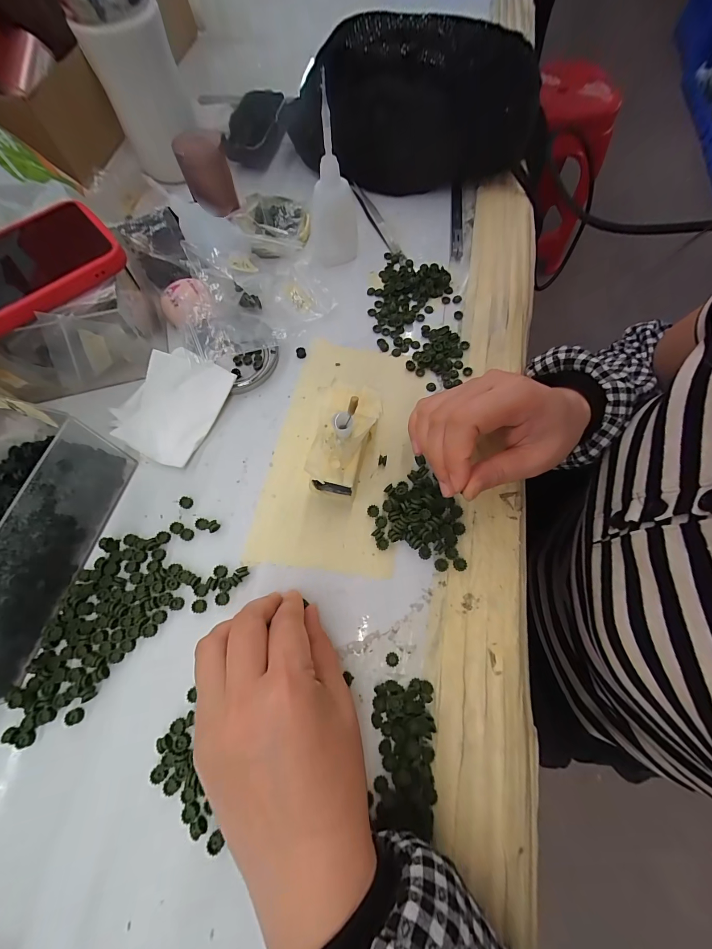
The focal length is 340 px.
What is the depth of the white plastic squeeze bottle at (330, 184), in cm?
29.8
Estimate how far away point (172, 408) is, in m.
0.262
